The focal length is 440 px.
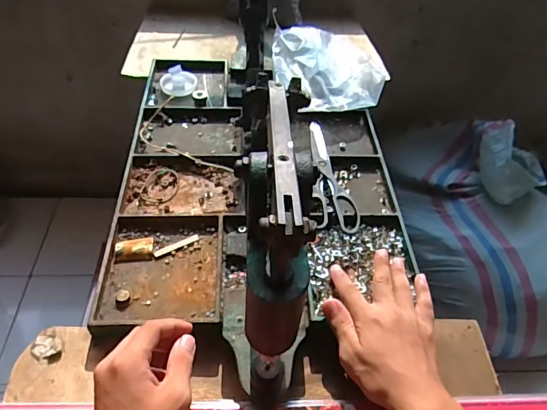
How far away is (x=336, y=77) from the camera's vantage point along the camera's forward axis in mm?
750

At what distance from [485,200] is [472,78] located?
0.37m

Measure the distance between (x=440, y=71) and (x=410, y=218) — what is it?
422 mm

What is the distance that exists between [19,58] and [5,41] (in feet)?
0.16

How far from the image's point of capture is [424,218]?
119.0cm

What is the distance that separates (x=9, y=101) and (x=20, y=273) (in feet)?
1.70

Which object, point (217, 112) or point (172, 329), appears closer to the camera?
point (172, 329)

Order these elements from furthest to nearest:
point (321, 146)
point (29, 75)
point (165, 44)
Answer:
point (29, 75) → point (165, 44) → point (321, 146)

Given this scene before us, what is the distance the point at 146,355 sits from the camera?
35.9cm

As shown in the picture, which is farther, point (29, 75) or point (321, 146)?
point (29, 75)

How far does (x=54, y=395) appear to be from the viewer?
415 millimetres

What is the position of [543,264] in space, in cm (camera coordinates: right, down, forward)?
(67.1, 14.7, 110.0)

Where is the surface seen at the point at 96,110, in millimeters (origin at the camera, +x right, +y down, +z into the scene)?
(-502, -267, 1256)

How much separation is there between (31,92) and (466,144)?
1.25m

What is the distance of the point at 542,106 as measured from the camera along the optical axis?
1384mm

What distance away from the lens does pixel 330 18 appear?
1.11m

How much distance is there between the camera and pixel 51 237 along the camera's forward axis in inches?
56.33

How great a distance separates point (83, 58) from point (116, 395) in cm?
106.0

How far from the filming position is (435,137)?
1283 millimetres

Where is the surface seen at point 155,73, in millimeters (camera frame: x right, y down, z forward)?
(-207, -231, 780)

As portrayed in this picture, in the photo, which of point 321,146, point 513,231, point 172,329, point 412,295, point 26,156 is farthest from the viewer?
point 26,156

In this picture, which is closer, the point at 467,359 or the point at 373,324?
the point at 373,324

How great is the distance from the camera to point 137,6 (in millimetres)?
1100
